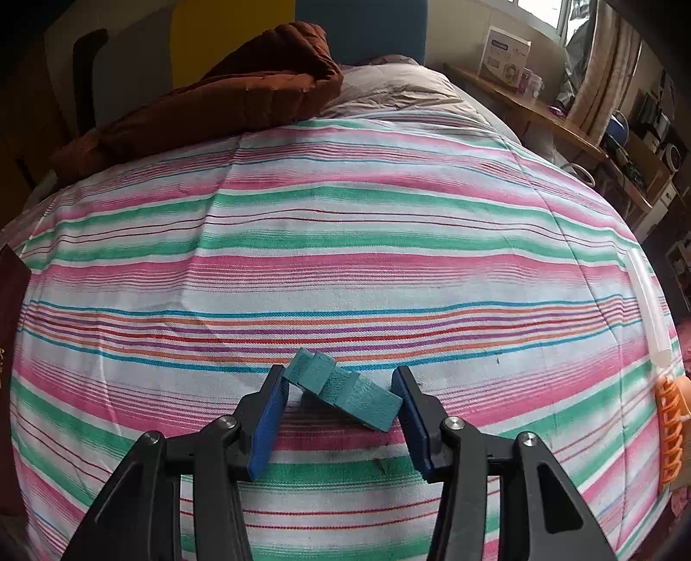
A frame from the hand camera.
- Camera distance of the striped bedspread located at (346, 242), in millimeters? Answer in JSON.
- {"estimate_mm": 167}
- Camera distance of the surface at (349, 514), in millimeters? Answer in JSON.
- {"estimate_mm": 91}
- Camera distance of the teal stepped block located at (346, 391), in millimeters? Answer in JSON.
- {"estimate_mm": 98}
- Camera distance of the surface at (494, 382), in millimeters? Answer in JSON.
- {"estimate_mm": 125}
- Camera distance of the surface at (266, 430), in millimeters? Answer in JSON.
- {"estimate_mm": 83}
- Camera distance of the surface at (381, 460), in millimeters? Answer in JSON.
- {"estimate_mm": 106}
